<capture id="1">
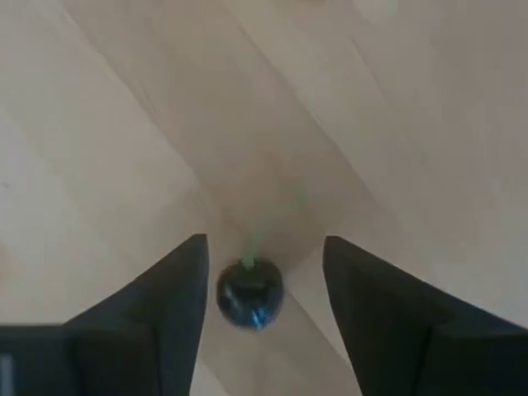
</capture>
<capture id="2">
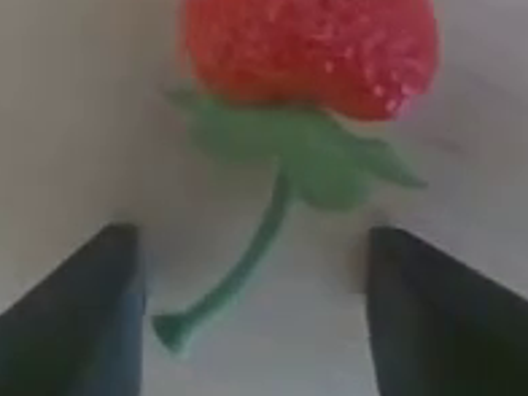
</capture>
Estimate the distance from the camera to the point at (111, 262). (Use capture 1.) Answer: It's roughly 14.1 cm from the lens.
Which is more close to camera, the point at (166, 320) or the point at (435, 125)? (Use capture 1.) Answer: It's the point at (166, 320).
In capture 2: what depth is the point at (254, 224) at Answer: It's roughly 10.8 cm from the lens.
